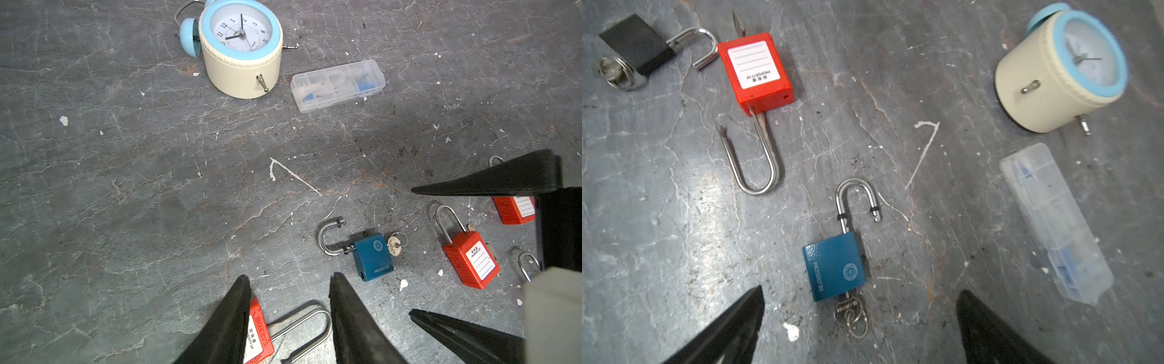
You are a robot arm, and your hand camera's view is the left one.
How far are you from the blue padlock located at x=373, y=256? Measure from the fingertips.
Around 148 mm
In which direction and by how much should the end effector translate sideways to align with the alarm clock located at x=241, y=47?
Left 45 mm
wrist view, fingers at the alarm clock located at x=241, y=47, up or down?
Up
